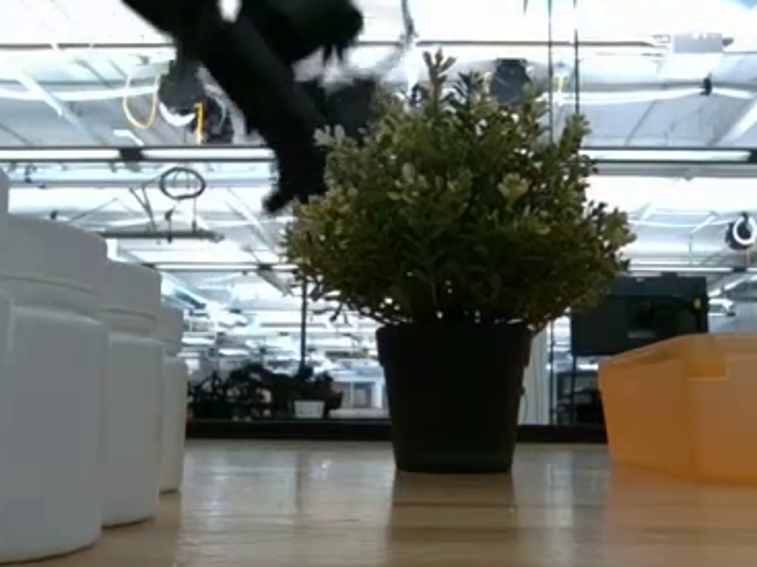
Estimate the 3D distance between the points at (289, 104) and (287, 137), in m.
0.025
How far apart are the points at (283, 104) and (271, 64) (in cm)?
3.1
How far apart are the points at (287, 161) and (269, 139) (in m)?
0.022
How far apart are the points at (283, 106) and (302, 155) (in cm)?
4.0
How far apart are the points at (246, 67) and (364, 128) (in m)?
0.116
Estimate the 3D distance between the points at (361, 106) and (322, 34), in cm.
11.6
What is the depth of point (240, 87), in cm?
52.1
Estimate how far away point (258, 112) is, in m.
0.521
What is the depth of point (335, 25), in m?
0.557
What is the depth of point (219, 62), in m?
0.516
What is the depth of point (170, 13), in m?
0.516
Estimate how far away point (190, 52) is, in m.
0.505
